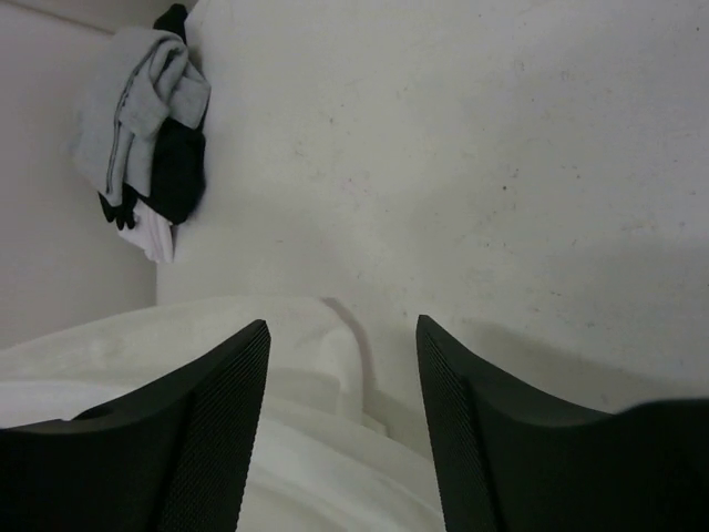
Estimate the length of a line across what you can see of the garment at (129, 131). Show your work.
Real size ≈ 19.3 cm
Edges: (99, 190), (178, 37)
Apparent size = sqrt((178 - 99)^2 + (190 - 37)^2) = 172 px
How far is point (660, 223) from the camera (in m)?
0.12
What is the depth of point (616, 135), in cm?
13.5
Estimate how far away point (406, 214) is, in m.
0.21
